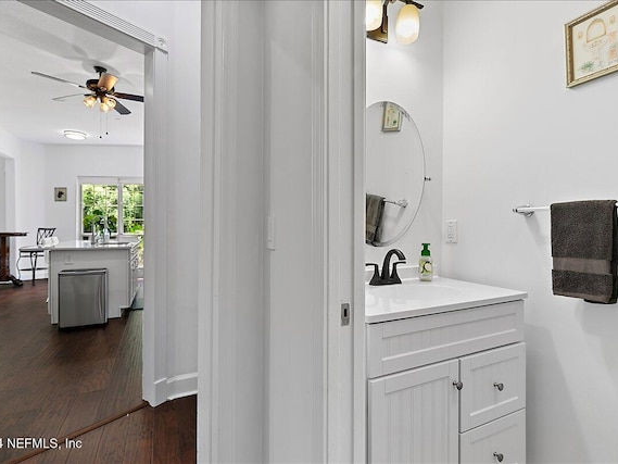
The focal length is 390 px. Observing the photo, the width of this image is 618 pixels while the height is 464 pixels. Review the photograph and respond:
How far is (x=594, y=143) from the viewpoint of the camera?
5.02 feet

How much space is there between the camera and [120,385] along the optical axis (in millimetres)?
2593

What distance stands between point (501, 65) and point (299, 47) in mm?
1293

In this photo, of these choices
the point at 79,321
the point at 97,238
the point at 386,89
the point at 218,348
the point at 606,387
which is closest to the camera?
the point at 218,348

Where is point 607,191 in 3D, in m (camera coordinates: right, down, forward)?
(1.14, -0.15, 1.49)

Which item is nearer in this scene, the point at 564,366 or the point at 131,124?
the point at 564,366

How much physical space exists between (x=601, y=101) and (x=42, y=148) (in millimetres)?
8818

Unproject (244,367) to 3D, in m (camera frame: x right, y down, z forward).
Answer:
(-0.21, 0.44, 1.25)

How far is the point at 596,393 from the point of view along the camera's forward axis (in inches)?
60.2

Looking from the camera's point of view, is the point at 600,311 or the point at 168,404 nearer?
the point at 600,311

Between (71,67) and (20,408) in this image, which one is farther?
(71,67)

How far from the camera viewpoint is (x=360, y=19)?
94cm

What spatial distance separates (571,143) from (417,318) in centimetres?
102

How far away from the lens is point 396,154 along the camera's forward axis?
2054 mm

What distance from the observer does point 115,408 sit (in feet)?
7.47

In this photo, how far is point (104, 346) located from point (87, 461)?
182 cm

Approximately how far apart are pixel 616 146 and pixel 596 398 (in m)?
0.98

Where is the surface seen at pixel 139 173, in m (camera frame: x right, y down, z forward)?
(-3.49, -1.21, 8.04)

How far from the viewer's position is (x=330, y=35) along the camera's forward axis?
3.02ft

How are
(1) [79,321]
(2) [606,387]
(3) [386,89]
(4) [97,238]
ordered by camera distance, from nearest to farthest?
1. (2) [606,387]
2. (3) [386,89]
3. (1) [79,321]
4. (4) [97,238]

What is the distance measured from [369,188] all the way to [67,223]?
766cm

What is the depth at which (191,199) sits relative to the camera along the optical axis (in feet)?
8.03

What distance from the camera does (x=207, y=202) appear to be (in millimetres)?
1235
